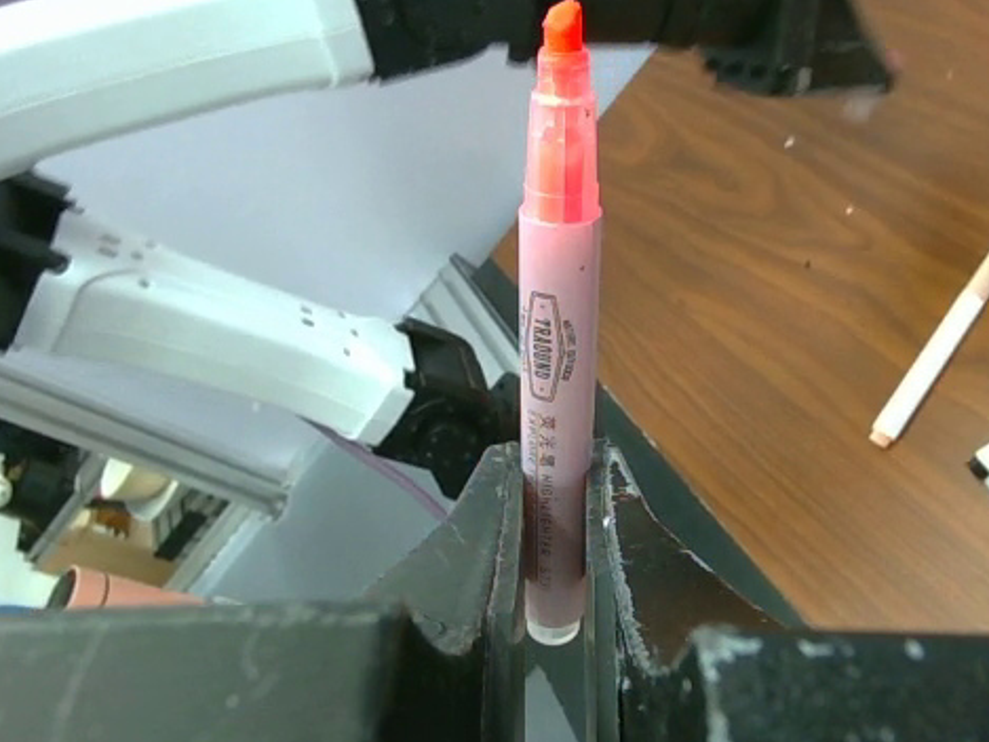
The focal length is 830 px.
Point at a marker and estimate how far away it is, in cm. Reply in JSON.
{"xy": [559, 213], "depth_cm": 10.8}
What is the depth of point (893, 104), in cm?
52.9
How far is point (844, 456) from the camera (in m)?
0.447
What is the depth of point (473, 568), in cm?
9.0
